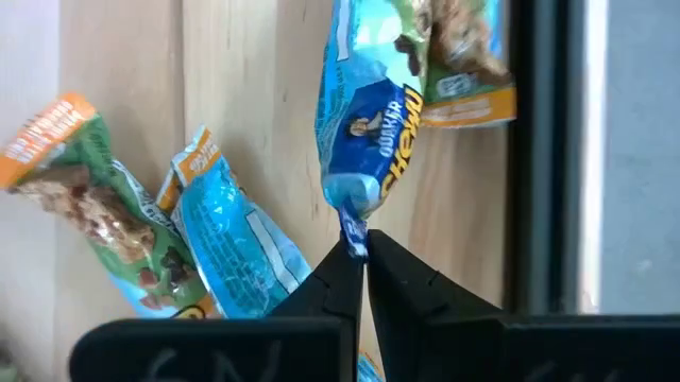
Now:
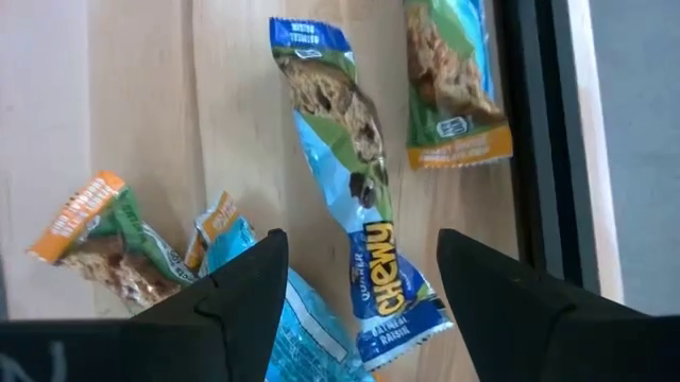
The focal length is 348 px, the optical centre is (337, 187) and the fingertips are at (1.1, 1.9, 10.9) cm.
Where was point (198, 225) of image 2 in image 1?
[174, 165]
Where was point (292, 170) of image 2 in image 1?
[281, 118]
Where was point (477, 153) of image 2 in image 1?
[477, 115]
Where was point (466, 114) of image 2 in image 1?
[472, 71]
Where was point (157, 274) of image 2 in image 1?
[127, 212]
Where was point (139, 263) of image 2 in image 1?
[106, 198]
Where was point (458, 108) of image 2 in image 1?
[463, 65]
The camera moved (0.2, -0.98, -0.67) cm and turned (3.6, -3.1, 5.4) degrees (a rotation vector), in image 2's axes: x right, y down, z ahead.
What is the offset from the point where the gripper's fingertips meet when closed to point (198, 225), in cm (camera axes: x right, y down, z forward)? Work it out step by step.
Match in image 1: (174, 165)
Lens distortion: small
Corrected for the turn = (174, 165) rotated by (-3.6, 3.1, -5.4) degrees = (196, 201)
Disparity in y = 201 - 225 = -24 px
Pixels from centre = 201 - 187 = 14 px
Depth = (focal length * move down - pixels from centre * move ahead) / disparity = (348 * (-0.98) - 14 * (-0.67)) / (-24) = (-341.04 - (-9.38)) / (-24) = -331.66 / (-24) = 13.8 cm
Right of the camera = (x - centre x) * depth / focal length = (198 - 337) * 13.8 / 348 = -5.5 cm
Down from the camera = (y - centre y) * depth / focal length = (225 - 187) * 13.8 / 348 = 1.5 cm
Offset = (right, down, depth) - fingertips = (-5.5, 1.5, 13.8) - (1.1, 1.9, 10.9) = (-6.6, -0.4, 2.9) cm
If I closed now, would that point be between the fingertips? no
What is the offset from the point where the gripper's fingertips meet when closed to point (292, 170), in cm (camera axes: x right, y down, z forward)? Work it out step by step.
Match in image 1: (281, 118)
Lens distortion: small
Corrected for the turn = (281, 118) rotated by (-3.6, 3.1, -5.4) degrees = (296, 145)
Disparity in y = 145 - 170 = -25 px
Pixels from centre = 145 - 187 = -42 px
Depth = (focal length * move down - pixels from centre * move ahead) / disparity = (348 * (-0.98) - (-42) * (-0.67)) / (-25) = (-341.04 - 28.14) / (-25) = -369.18 / (-25) = 14.8 cm
Right of the camera = (x - centre x) * depth / focal length = (292 - 337) * 14.8 / 348 = -1.9 cm
Down from the camera = (y - centre y) * depth / focal length = (170 - 187) * 14.8 / 348 = -0.7 cm
Offset = (right, down, depth) - fingertips = (-1.9, -0.7, 14.8) - (1.1, 1.9, 10.9) = (-3.0, -2.6, 3.9) cm
If I closed now, would that point be between the fingertips? no
